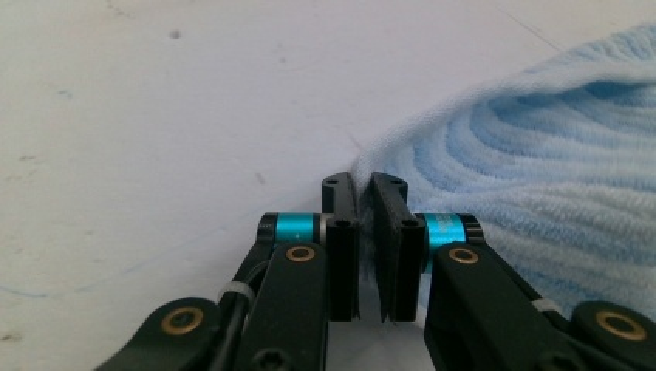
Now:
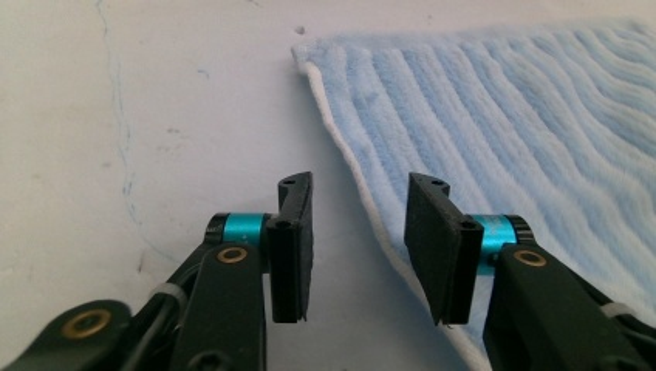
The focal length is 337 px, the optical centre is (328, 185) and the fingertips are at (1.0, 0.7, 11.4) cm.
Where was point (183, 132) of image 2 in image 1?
[38, 157]
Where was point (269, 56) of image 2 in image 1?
[142, 65]
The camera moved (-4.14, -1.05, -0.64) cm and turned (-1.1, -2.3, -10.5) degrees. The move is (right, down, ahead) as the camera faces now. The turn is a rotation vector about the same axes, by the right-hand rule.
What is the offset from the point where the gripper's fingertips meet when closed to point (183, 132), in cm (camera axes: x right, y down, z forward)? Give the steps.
Match in image 1: (38, 157)
Lens distortion: small
Corrected for the turn = (38, 157) rotated by (1.1, 2.3, 10.5) degrees = (70, 102)
Disparity in x = 70 - 183 = -113 px
Pixels from centre = 70 - 328 = -258 px
Depth = (focal length * move right - pixels from centre * move ahead) / disparity = (337 * (-4.14) - (-258) * (-0.64)) / (-113) = (-1395.18 - 165.12) / (-113) = -1560.3 / (-113) = 13.8 cm
Right of the camera = (x - centre x) * depth / focal length = (183 - 328) * 13.8 / 337 = -5.9 cm
Down from the camera = (y - centre y) * depth / focal length = (132 - 185) * 13.8 / 337 = -2.2 cm
From the fingertips = (right, down, depth) - fingertips = (-5.9, -2.2, 13.8) - (1.0, 0.7, 11.4) = (-6.9, -2.9, 2.4) cm
Is that point where the fingertips would close? no
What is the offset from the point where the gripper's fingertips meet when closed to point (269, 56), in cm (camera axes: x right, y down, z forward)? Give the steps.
Match in image 1: (142, 65)
Lens distortion: small
Corrected for the turn = (142, 65) rotated by (1.1, 2.3, 10.5) degrees = (183, 30)
Disparity in x = 183 - 269 = -86 px
Pixels from centre = 183 - 328 = -145 px
Depth = (focal length * move right - pixels from centre * move ahead) / disparity = (337 * (-4.14) - (-145) * (-0.64)) / (-86) = (-1395.18 - 92.8) / (-86) = -1487.98 / (-86) = 17.3 cm
Right of the camera = (x - centre x) * depth / focal length = (269 - 328) * 17.3 / 337 = -3.0 cm
Down from the camera = (y - centre y) * depth / focal length = (56 - 185) * 17.3 / 337 = -6.6 cm
From the fingertips = (right, down, depth) - fingertips = (-3.0, -6.6, 17.3) - (1.0, 0.7, 11.4) = (-4.0, -7.3, 5.9) cm
Is that point where the fingertips would close? no
